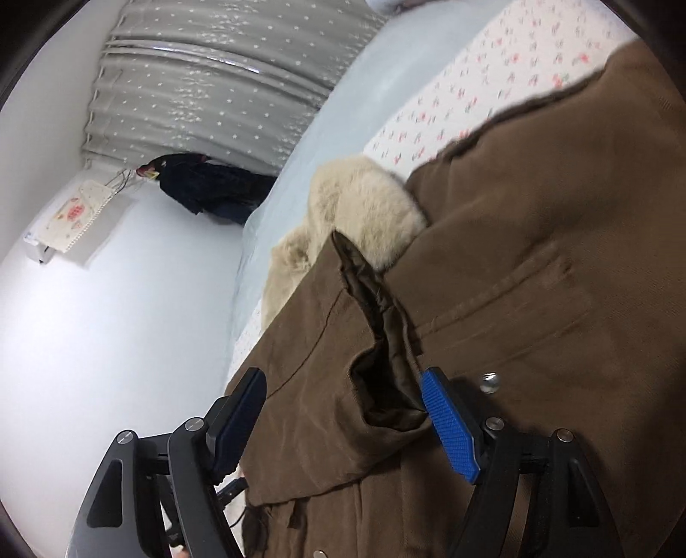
Is the fur collar at <355, 206> or the point at <420, 523> the nearer one? Answer: point at <420, 523>
Tell me the distance from the viewpoint to the sleeve cuff at <381, 386>. (Unit: millimetres) Number only. Answer: 156
whether the coat at <535, 257> is farther from the viewer than the point at <467, 300> Answer: no
Please tell me the depth of the point at <194, 145> as seen from the camera. (Unit: millimetres) Number only. Answer: 1750
Along the viewing direction, how far away is the point at <423, 142> (millimetres)? Number only. Answer: 225
what is distance of the point at <305, 231> to the camera
(Unit: millimetres) Number only. Answer: 320
